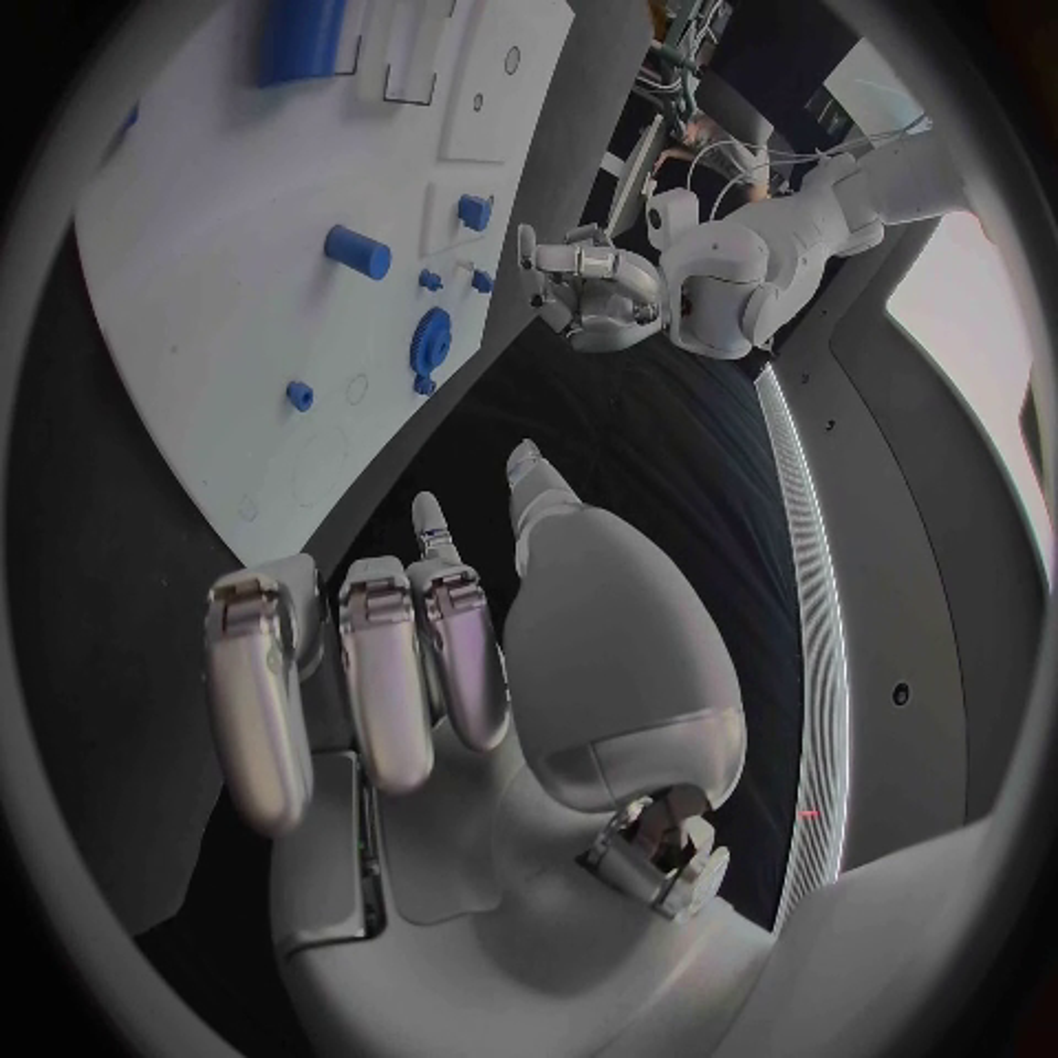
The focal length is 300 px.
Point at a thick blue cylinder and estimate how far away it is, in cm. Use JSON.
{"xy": [373, 258], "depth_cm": 11.1}
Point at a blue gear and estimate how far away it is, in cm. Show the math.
Position in the image: (430, 340)
Opposite edges: (419, 390), (439, 309)
Size in the image = sqrt((439 - 419)**2 + (390 - 309)**2) = 83 px
True size ~ 7.5 cm
Distance = focal length * true size / size in the image = 300 * 7.5 / 83 = 27.1 cm
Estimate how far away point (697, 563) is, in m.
0.999
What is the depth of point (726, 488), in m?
1.303
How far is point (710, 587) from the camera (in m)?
0.980
